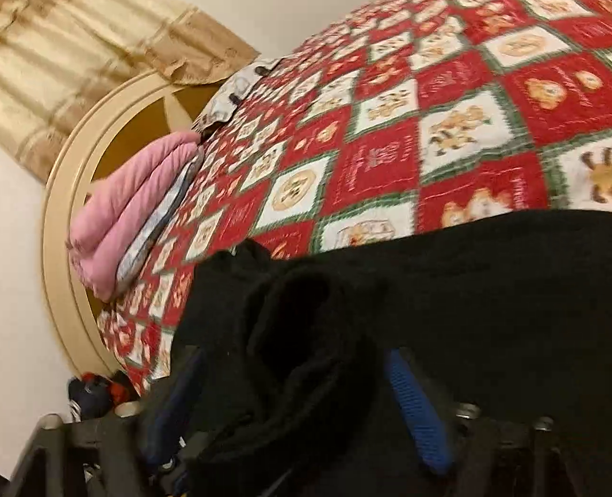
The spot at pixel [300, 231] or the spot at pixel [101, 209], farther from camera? spot at pixel [101, 209]
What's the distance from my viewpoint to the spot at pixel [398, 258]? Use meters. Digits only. 0.151
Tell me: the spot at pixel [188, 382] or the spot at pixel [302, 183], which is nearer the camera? spot at pixel [188, 382]
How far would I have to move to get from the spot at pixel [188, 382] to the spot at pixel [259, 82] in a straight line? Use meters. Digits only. 1.387
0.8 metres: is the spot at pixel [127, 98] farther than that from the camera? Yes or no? yes
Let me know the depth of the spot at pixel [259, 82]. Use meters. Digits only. 1.188
